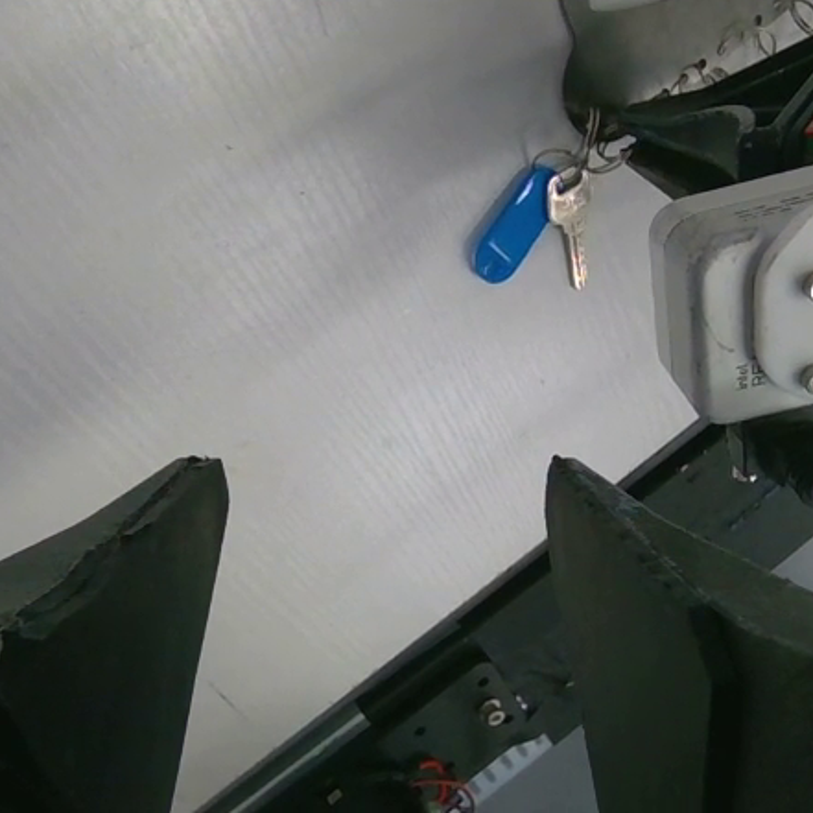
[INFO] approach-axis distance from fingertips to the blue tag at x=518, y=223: 15.2 cm.
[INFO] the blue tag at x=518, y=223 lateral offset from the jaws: Right by 4.8 cm.
